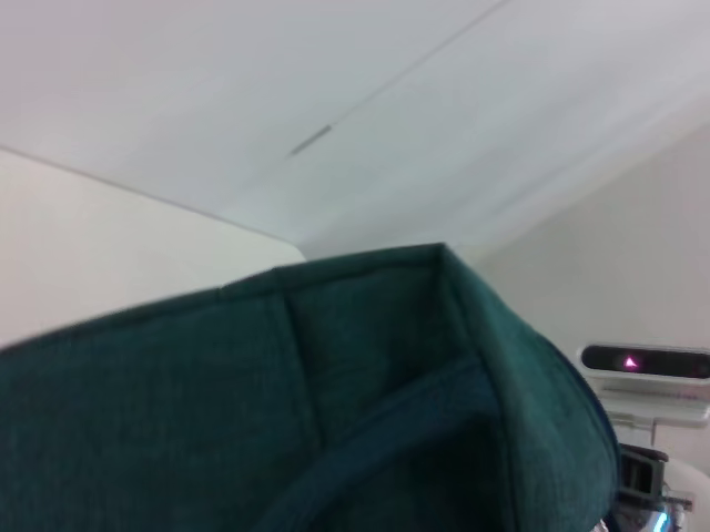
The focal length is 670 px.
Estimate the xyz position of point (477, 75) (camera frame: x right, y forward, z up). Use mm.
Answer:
(124, 649, 185)

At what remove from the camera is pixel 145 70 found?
41.5cm

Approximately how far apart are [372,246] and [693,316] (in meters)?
0.863

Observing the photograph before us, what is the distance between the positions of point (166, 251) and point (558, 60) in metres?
0.450

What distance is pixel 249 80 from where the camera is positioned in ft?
1.563

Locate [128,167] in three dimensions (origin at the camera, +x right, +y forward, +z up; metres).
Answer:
(-0.164, 0.507, 0.075)

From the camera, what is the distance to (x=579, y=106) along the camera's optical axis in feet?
2.907

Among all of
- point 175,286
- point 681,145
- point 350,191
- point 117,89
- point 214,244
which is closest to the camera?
point 117,89

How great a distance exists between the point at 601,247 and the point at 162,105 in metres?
1.287

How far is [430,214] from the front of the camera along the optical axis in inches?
40.22

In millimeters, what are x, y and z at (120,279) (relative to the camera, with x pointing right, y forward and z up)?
(-153, 456, -7)

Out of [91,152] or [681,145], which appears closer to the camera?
[91,152]

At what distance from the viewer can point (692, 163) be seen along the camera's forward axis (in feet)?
4.863

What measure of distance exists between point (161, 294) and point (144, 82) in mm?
152

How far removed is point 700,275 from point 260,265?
1153 mm

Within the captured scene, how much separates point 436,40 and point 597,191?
110.4 cm

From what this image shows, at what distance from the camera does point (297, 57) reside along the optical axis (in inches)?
18.85

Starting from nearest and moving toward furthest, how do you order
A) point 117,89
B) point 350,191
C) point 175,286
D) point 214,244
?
point 117,89
point 175,286
point 214,244
point 350,191

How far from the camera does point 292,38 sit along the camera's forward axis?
17.95 inches

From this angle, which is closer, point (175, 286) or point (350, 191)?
point (175, 286)

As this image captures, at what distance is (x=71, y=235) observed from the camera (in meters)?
0.434

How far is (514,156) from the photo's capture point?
3.125 feet

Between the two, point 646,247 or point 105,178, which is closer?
point 105,178
